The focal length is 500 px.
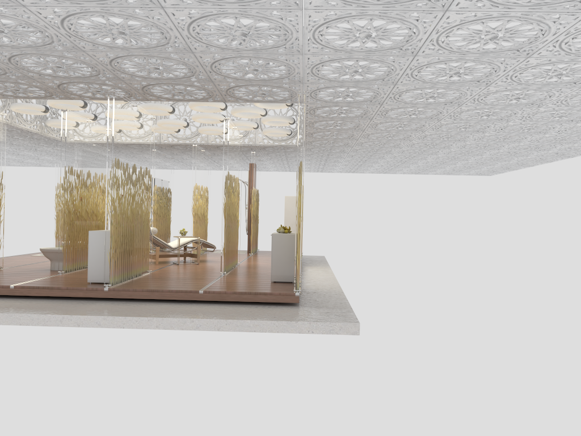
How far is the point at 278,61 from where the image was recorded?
587cm

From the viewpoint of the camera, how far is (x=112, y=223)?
662cm

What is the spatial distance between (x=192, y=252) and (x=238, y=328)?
253 inches

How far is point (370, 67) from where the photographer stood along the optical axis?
6.04 meters

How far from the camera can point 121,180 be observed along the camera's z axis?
6926 mm

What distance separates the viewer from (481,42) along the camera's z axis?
16.7ft

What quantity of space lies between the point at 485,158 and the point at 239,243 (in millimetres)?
8250

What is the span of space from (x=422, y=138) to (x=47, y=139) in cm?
921

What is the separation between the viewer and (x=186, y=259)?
11087 millimetres

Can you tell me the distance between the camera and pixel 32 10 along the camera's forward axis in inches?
179

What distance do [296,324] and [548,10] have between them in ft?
12.6

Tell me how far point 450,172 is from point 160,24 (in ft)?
51.6

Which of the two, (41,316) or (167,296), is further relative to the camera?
(167,296)

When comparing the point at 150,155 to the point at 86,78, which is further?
the point at 150,155

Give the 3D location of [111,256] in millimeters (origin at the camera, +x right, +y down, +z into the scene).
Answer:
(-2356, 511, 6622)

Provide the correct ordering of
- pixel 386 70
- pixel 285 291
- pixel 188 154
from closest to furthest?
pixel 386 70 < pixel 285 291 < pixel 188 154

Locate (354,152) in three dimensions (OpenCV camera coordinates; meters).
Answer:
(1.76, -1.79, 13.89)

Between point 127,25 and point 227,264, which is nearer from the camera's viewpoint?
point 127,25

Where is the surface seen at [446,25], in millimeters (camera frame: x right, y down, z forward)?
(1455, -1787, 4683)

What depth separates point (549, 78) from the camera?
6.35 meters

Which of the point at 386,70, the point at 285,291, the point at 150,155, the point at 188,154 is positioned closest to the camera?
the point at 386,70

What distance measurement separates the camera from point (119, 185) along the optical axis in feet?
22.5

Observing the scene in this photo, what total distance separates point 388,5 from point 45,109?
8251mm
